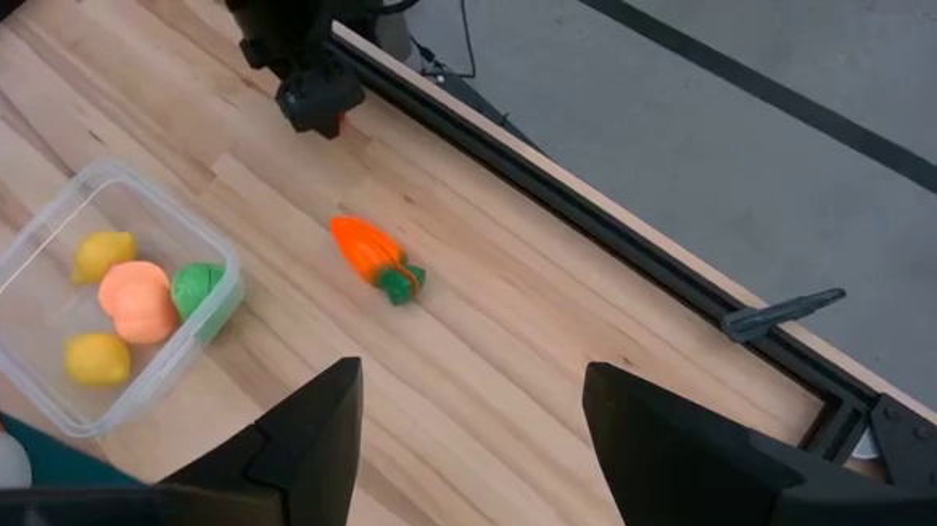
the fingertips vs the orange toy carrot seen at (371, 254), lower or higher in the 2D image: Lower.
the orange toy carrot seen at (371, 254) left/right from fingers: Left by 2 in.
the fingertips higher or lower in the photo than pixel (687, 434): Higher.
